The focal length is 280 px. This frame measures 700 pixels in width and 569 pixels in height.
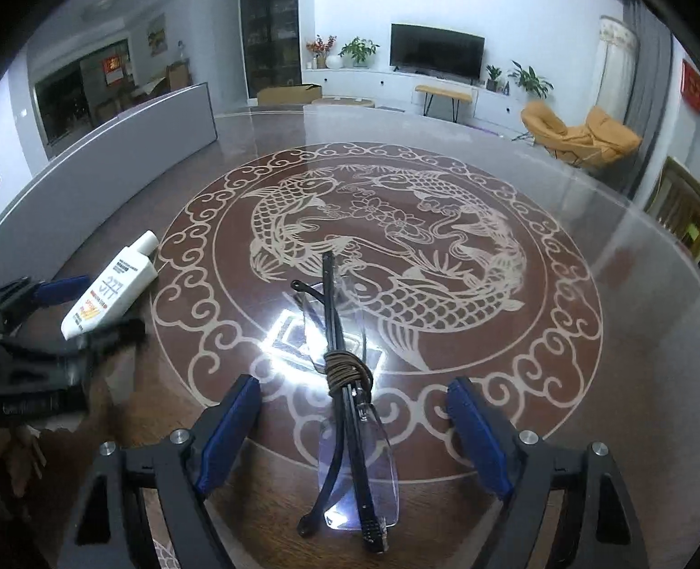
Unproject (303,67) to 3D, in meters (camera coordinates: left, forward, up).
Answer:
(0.510, 2.382, 2.410)

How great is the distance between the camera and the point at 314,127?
1.187ft

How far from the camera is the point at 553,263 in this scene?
176 millimetres

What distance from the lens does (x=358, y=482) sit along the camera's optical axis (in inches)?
2.78

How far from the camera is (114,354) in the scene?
0.405 feet

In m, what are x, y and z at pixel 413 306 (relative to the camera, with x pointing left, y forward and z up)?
(-0.034, 0.148, -0.012)

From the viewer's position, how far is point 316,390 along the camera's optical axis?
4.63 inches

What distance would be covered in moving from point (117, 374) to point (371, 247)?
17.9 cm

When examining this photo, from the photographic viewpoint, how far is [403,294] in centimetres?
15.4

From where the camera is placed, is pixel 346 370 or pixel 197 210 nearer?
pixel 346 370

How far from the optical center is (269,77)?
258.1 cm

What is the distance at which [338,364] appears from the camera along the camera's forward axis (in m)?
0.096

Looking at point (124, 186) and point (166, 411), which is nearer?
point (166, 411)

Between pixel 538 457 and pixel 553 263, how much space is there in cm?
17.6

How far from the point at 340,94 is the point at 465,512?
125.83 inches

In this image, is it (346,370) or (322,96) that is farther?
(322,96)

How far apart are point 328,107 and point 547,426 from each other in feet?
1.828
